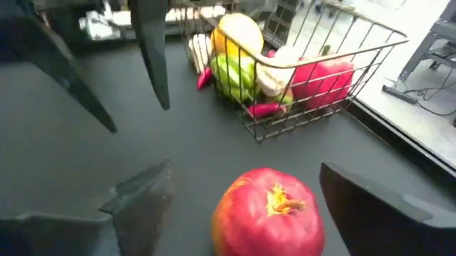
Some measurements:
Compute the x-y correction (tool frame, no approach) needed to point the gripper at the red apple @ [266, 223]. Report lengths in m. A rough figure will do. Answer in JSON. Use signs: + is right and down.
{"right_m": 0.01, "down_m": 0.05}

